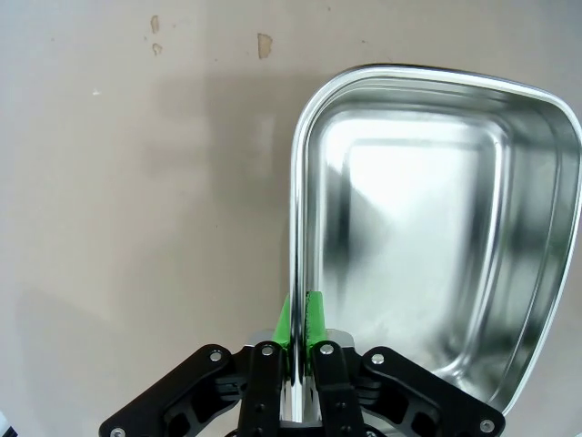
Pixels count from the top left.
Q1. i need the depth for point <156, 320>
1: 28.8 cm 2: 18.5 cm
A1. 2

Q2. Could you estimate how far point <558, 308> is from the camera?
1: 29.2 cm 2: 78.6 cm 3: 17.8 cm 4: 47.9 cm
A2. 3

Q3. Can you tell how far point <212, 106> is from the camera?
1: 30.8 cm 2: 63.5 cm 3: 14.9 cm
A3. 3

